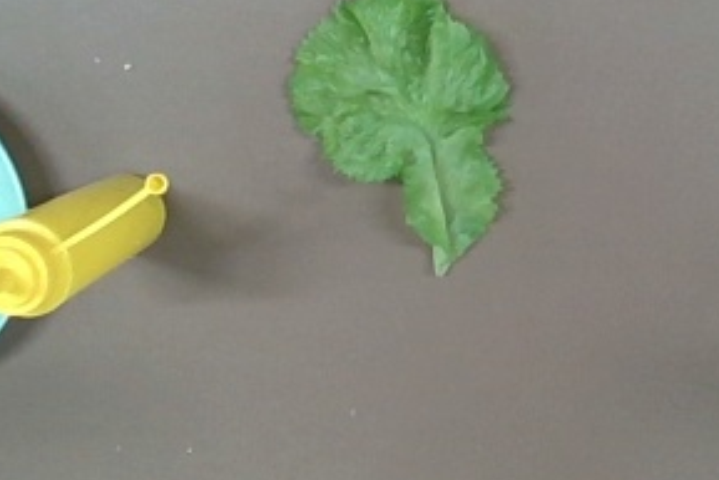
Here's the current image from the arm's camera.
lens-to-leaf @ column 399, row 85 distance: 0.548 m
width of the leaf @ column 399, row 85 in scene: 0.141 m
